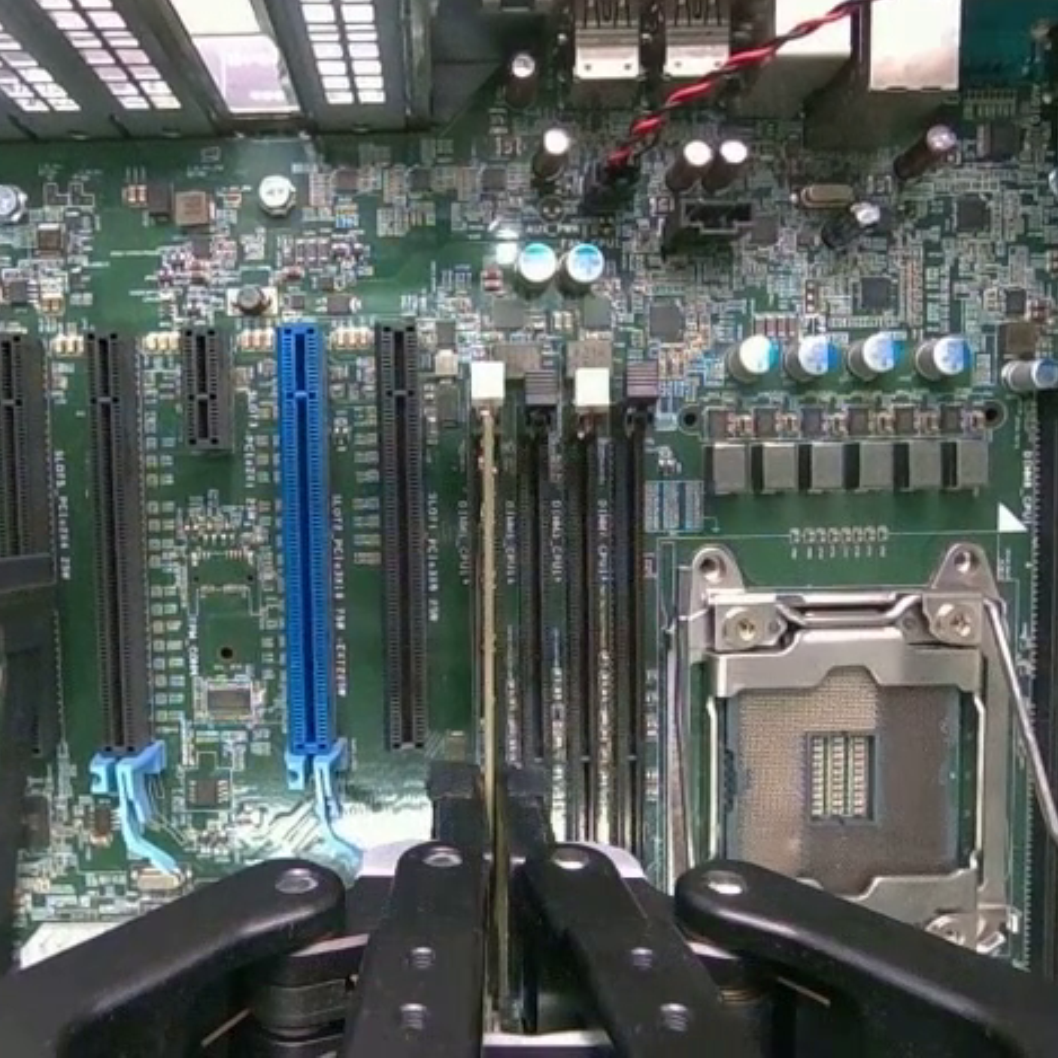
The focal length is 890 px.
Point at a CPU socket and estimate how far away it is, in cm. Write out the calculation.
Position in the image: (842, 754)
Opposite edges: (682, 751), (1012, 748)
Span in pixels = sqrt((1012 - 682)**2 + (751 - 748)**2) = 330 px
Physical span ~ 7.3 cm
Depth = focal length * physical span / span in pixels = 890 * 7.3 / 330 = 19.7 cm
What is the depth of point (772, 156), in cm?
19.1
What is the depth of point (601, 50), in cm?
17.5
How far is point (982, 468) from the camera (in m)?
0.19
